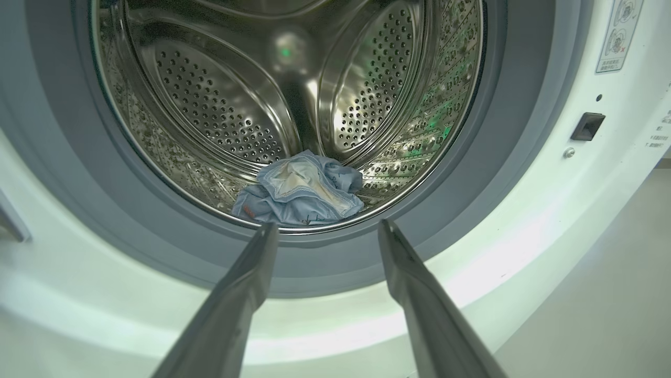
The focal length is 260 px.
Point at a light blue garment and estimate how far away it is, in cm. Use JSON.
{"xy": [304, 196], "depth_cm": 28.4}
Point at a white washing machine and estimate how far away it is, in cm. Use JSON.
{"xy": [124, 256], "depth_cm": 15.4}
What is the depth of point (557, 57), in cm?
14.1
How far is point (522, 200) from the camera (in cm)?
21.1
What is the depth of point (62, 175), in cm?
12.2
